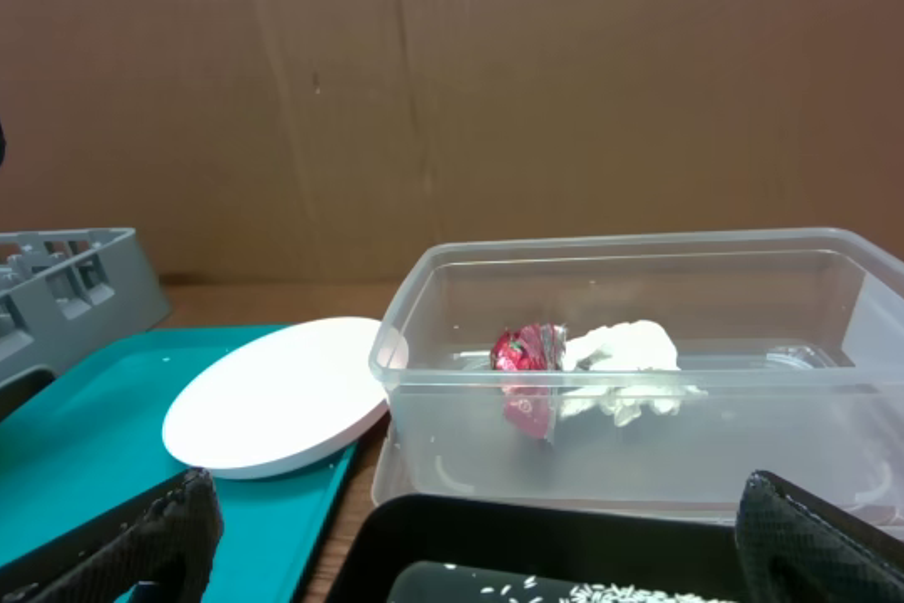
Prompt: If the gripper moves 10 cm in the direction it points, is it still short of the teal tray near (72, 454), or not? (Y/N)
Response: Y.

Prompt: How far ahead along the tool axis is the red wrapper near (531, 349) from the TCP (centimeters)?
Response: 28.2 cm.

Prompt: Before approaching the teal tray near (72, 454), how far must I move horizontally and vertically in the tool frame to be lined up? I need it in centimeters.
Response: Left by 30.7 cm, down by 20.6 cm.

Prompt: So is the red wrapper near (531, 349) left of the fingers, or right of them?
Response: Right.

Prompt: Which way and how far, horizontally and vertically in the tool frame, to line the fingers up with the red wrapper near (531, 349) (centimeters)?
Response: Right by 4.0 cm, down by 13.1 cm.

